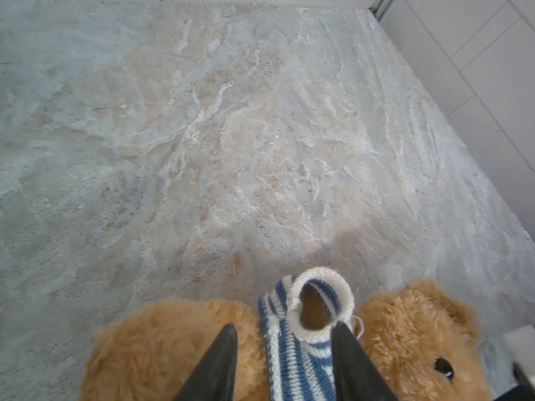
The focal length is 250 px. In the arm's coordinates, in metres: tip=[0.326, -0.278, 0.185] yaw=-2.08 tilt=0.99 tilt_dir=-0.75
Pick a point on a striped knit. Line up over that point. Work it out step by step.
Striped knit: at (299, 357)
Spot straight below the gripper: (218, 336)
Offset right in the image ≈ 0.045 m
Offset up in the image ≈ -0.013 m
Image right, in the arm's axes = (cos(yaw), sin(yaw)) = (cos(-2.08), sin(-2.08)) = (-0.487, -0.873)
Image up, in the arm's axes = (-sin(yaw), cos(yaw)) = (0.873, -0.487)
Move = offset right × image right + offset up × image up = 0.045 × (-0.487, -0.873) + (-0.013) × (0.873, -0.487) = (-0.033, -0.033) m
Goal = tip + move = (0.326, -0.278) + (-0.033, -0.033) = (0.293, -0.311) m
Distance to move = √((-0.033)² + (-0.033)²) = 0.047 m
Already lined up (within 0.02 m)? 0.047 ≥ 0.02, so no
